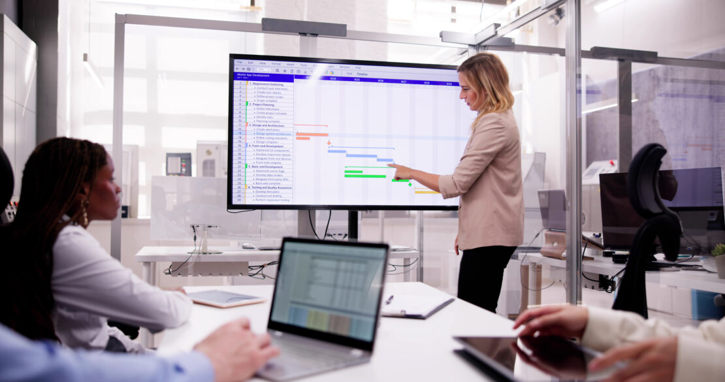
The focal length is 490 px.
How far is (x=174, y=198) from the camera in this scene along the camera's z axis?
2.91 metres

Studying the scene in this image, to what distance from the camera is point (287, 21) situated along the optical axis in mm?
2848

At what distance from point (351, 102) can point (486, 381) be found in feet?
7.02

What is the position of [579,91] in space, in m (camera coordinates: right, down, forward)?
(1.09, -0.50, 2.44)

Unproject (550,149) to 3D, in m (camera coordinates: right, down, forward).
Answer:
(1.15, -0.25, 2.99)

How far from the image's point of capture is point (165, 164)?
13.0 ft

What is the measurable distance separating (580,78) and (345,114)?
1.24 m

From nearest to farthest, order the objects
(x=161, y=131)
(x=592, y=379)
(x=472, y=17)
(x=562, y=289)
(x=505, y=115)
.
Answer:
(x=592, y=379)
(x=505, y=115)
(x=562, y=289)
(x=161, y=131)
(x=472, y=17)

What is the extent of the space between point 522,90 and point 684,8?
1320 millimetres

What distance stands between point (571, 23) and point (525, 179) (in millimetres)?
1219

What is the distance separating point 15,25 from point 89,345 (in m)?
3.99

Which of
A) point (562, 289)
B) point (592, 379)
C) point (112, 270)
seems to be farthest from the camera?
point (562, 289)

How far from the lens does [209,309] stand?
138 cm

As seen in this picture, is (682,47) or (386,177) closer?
(682,47)

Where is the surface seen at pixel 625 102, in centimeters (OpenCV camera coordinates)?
(127, -43, 236)

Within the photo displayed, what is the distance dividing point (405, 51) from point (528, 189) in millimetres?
2463

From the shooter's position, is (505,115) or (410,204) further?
(410,204)

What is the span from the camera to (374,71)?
278 cm

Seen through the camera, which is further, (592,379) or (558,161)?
(558,161)

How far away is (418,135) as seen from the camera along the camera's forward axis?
2.85 meters

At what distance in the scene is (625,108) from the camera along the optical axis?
236 centimetres

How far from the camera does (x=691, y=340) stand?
2.48ft

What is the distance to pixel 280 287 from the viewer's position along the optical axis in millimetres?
1022
